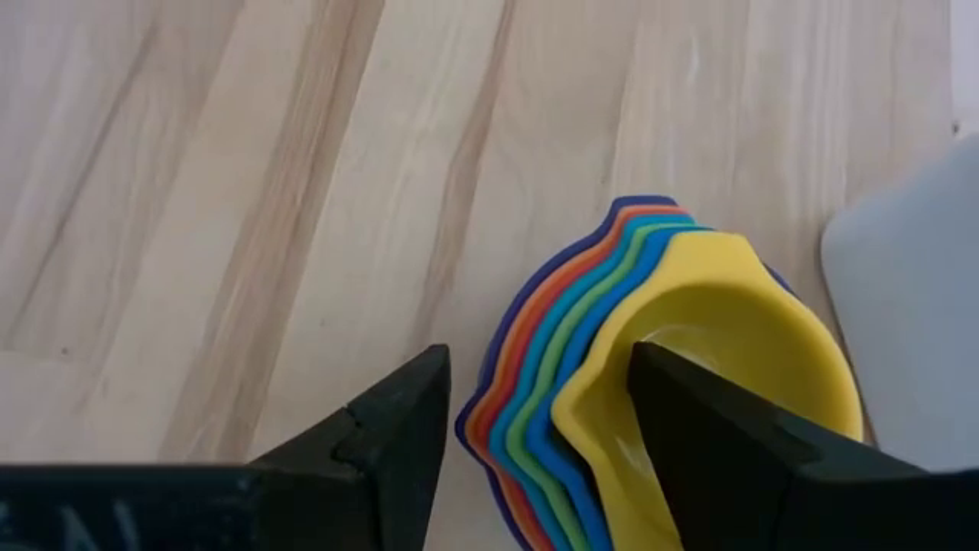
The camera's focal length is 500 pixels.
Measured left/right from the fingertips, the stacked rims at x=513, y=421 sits 6 millimetres left.
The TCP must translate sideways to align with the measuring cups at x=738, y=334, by 44 millimetres right.
